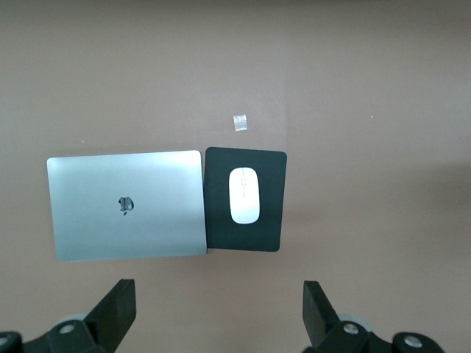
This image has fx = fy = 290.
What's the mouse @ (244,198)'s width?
roughly 56 millimeters

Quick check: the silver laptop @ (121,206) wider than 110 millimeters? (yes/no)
yes

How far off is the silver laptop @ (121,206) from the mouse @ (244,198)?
roughly 242 millimeters

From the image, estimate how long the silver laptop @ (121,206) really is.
roughly 299 millimeters

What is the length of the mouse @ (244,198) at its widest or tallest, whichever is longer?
roughly 112 millimeters

